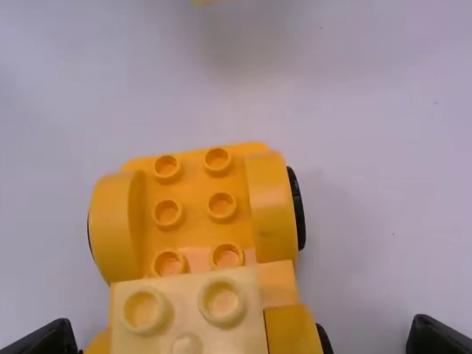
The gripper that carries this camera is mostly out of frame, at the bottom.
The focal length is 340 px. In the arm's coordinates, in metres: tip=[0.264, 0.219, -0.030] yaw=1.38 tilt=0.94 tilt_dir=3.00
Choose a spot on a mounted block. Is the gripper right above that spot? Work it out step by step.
Mounted block: pixel (185, 348)
Going straight down, the gripper lands at: (242, 336)
Offset right in the image ≈ -0.008 m
Offset up in the image ≈ -0.006 m
Image right, in the arm's axes = (cos(yaw), sin(yaw)) = (cos(1.38), sin(1.38)) = (0.190, 0.982)
Image up, in the arm's axes = (-sin(yaw), cos(yaw)) = (-0.982, 0.190)
Move = offset right * image right + offset up * image up = -0.008 * (0.190, 0.982) + (-0.006) * (-0.982, 0.190) = (0.004, -0.009) m
New position = tip + move = (0.264, 0.219) + (0.004, -0.009) = (0.268, 0.210) m
Distance to move = sqrt(0.004^2 + (-0.009)^2) = 0.010 m
Lined up (within 0.02 m)? 0.010 < 0.02, so yes
